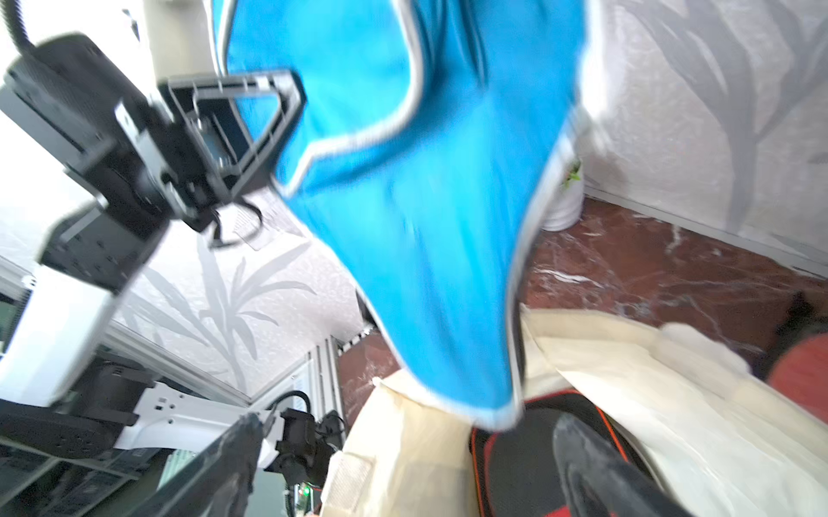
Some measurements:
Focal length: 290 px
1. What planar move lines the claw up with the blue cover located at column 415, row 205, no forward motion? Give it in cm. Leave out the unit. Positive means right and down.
[0.4, -4.8]
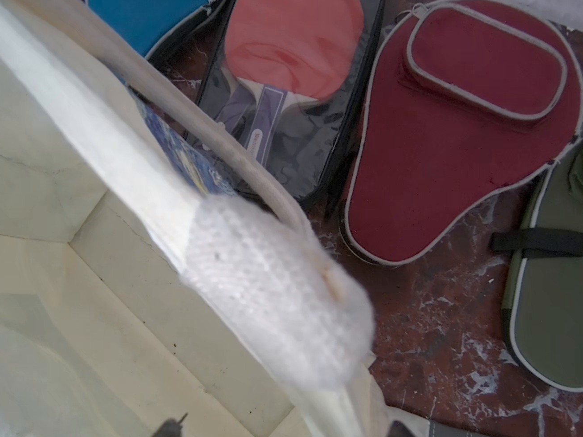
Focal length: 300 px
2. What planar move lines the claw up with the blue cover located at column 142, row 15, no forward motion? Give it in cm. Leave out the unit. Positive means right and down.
[-16.2, -17.1]
